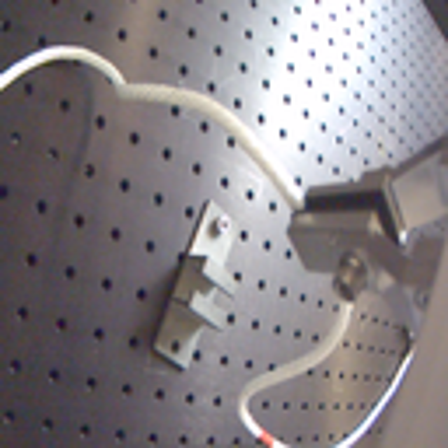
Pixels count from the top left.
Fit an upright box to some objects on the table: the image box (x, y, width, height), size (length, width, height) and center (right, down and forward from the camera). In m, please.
- silver metal bracket: [154, 203, 84, 165], [0.090, 0.033, 0.029], [-0.013, 0.032, 0.251] m

